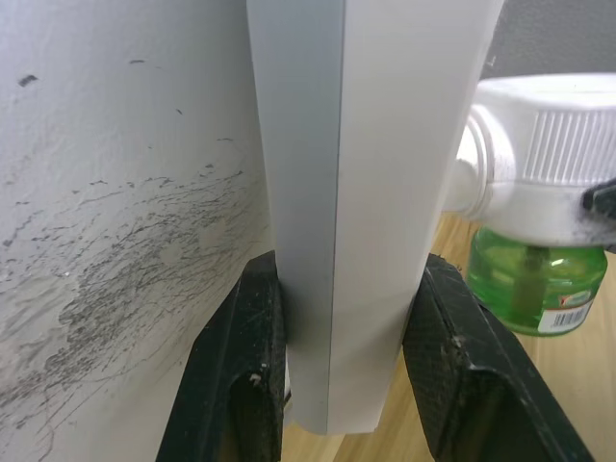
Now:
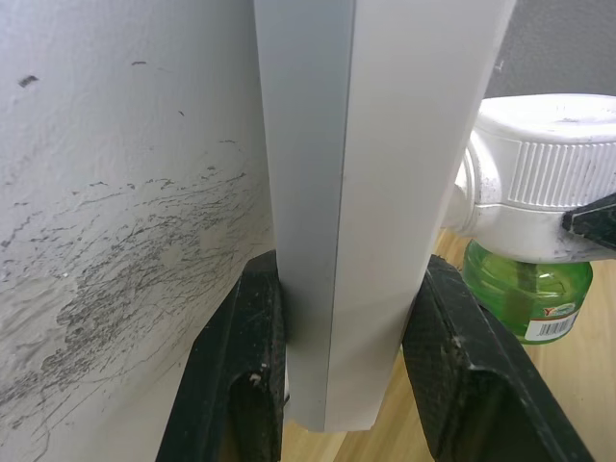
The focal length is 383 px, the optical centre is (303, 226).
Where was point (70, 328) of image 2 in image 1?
[72, 327]
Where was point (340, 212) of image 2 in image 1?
[336, 203]
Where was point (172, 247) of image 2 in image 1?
[172, 246]
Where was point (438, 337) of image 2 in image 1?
on the gripper
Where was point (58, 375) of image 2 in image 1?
[61, 375]
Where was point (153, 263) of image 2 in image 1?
[153, 261]
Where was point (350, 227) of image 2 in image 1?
[346, 218]
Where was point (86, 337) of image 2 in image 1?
[87, 336]
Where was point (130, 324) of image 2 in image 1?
[131, 323]
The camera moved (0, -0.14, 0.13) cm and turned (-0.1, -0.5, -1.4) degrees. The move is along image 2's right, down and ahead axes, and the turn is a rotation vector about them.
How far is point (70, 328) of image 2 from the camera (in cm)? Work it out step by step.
In image 1: (72, 327)
Lens distortion: small
Without the rotation = (72, 327) rotated by (0.1, 0.5, 1.4) degrees = (74, 320)
Disparity in y = 320 - 328 = -8 px, too small to triangulate
Depth: about 9.0 cm
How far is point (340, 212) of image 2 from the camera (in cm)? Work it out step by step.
In image 1: (336, 203)
Lens distortion: small
Without the rotation = (336, 203) rotated by (0.1, 0.5, 1.4) degrees = (340, 203)
Disparity in y = 203 - 212 = -9 px, too small to triangulate
Depth: about 6.0 cm
